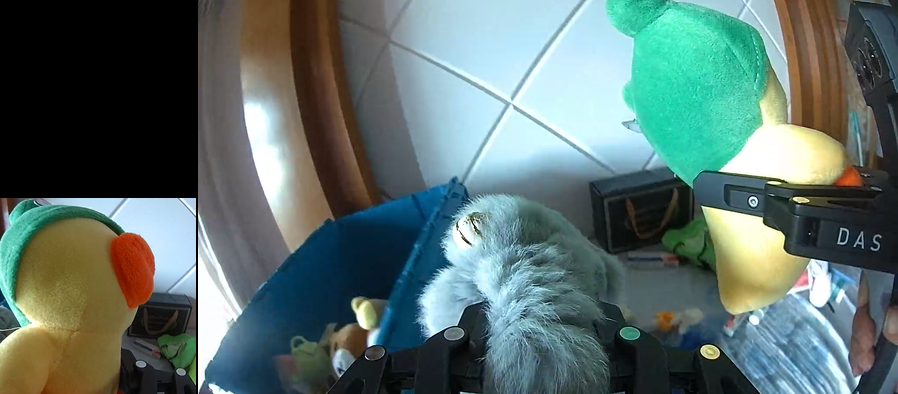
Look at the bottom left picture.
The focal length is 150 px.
### Which object has the greater depth, the point at column 105, row 249 or the point at column 116, row 203?
The point at column 116, row 203

### Could you estimate how far the yellow duck plush located at column 69, row 304 is from the camera?
6.7 cm

### Compute the depth of the point at column 93, row 263 in camera coordinates.
6.8 cm

### Tell me the distance from the camera to the point at column 65, row 291.
6.6 cm

